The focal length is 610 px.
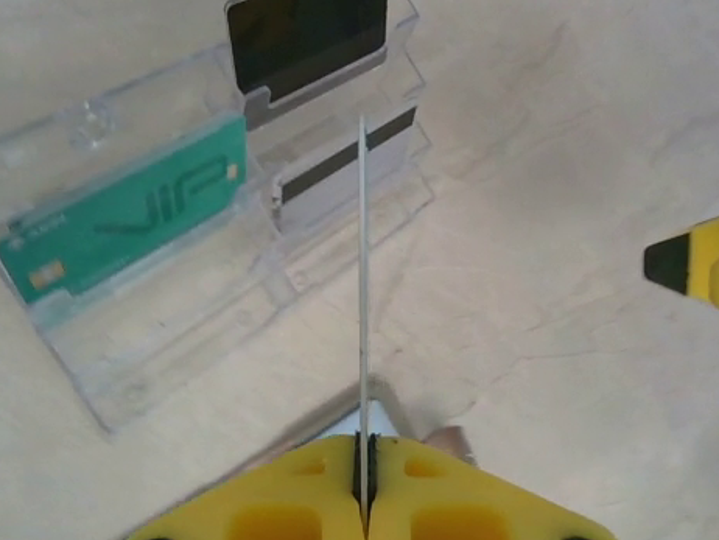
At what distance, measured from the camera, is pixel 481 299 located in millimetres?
368

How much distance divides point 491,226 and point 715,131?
0.894ft

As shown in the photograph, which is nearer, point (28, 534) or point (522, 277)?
point (28, 534)

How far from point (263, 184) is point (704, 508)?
36.3 cm

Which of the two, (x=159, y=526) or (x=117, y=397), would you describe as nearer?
(x=159, y=526)

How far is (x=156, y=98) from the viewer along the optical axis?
0.311 meters

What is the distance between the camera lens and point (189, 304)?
295 mm

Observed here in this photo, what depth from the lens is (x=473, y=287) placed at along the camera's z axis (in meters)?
0.368

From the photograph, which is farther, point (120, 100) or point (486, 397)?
point (486, 397)

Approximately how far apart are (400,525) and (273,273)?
256 mm

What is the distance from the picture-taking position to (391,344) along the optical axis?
336mm

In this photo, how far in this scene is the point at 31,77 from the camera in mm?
288

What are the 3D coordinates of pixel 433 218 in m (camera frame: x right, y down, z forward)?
(0.045, -0.031, 0.367)

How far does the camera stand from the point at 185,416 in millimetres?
283

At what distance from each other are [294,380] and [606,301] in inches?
8.91

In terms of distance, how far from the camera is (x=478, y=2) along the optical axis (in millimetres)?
429

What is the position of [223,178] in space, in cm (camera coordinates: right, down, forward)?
(-5.3, -3.6, 23.9)

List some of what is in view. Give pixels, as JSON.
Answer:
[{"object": "thin card", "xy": [364, 271]}, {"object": "clear stand", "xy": [140, 368]}]
